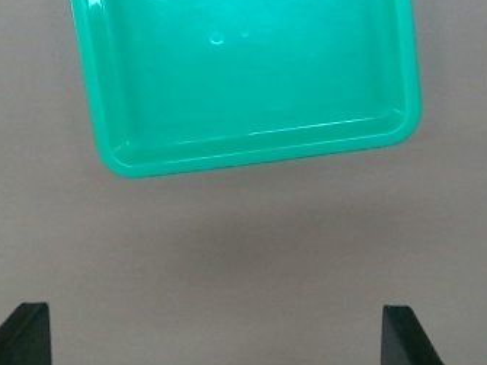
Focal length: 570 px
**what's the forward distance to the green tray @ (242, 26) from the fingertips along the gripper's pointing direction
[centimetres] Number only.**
42.9

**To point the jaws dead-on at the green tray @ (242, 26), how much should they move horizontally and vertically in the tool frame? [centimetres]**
left 0.2, up 10.6

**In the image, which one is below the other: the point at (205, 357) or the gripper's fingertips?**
the point at (205, 357)

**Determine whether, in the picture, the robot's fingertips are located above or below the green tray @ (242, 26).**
below

